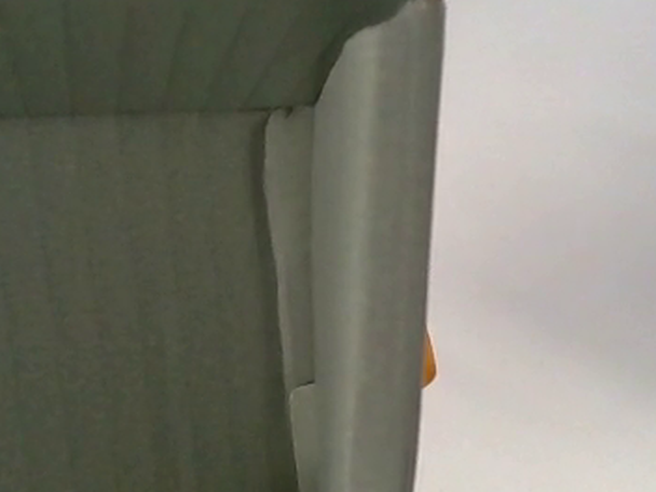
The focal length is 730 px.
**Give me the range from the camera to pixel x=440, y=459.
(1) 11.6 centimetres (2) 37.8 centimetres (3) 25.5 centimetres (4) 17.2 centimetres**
(2)

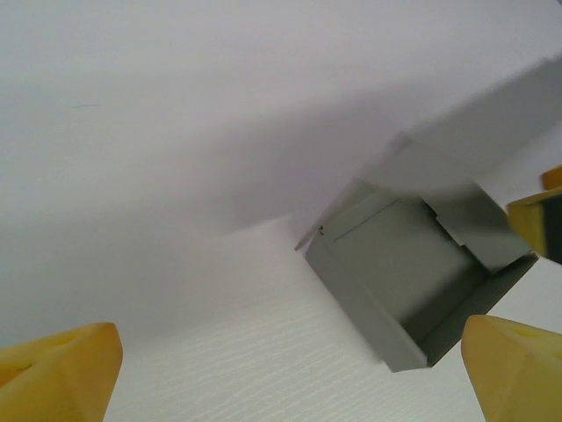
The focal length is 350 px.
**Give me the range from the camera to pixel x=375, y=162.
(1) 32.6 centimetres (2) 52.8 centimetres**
(1)

